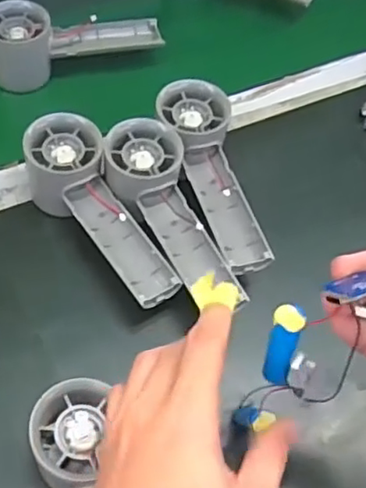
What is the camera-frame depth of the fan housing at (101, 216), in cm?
44.7
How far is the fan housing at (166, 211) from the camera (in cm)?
43.6
